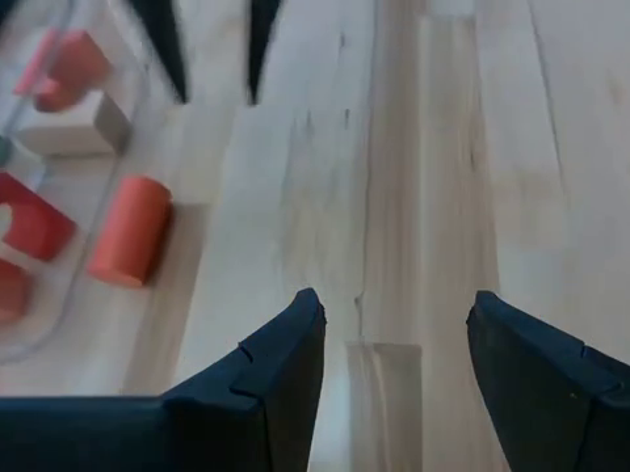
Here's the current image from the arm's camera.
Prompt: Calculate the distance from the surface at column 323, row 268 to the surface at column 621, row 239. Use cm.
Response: 17.3 cm

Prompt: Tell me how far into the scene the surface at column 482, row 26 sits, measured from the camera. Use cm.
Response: 31.6 cm

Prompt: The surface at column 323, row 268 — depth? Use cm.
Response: 24.9 cm

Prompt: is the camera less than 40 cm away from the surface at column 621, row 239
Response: yes

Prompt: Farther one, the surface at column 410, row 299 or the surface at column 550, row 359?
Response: the surface at column 410, row 299

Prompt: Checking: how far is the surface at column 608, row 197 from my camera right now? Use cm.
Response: 23.9 cm

